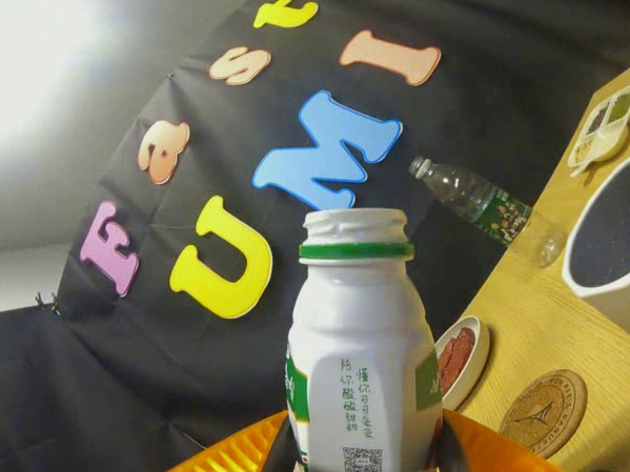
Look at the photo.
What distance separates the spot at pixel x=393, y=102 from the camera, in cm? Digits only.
77.7
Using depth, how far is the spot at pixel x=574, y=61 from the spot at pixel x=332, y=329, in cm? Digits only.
100.6
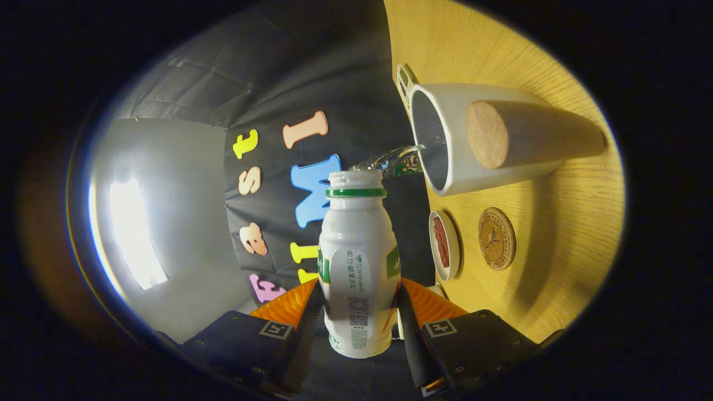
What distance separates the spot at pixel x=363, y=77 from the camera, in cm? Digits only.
70.1
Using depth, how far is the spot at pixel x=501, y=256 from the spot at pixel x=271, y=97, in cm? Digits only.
126.5
